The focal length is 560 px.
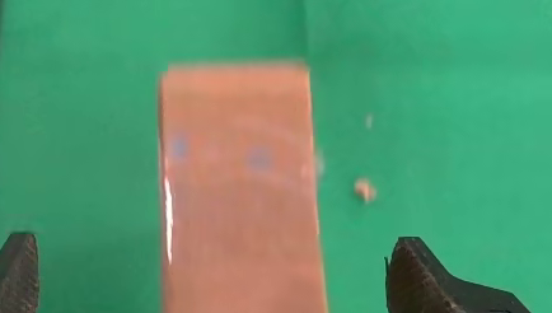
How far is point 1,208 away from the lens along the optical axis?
0.41 metres

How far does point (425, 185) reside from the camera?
448mm

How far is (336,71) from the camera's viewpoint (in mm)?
475

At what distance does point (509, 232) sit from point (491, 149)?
0.07 meters

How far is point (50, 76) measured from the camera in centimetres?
45.3

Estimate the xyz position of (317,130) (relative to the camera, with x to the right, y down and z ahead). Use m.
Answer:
(0.031, -0.020, 0.455)

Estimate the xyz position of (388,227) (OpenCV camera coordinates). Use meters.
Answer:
(0.083, 0.054, 0.433)

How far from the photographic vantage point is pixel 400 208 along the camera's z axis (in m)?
0.44

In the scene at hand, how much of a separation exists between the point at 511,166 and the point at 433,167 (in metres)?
0.06

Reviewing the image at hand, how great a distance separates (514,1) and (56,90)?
0.39 metres

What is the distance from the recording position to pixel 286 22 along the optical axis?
1.608 ft

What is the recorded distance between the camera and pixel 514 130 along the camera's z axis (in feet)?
1.54

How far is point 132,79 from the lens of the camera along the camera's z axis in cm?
45.8

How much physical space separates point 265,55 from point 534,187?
0.758 ft

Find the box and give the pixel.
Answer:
(237, 276)
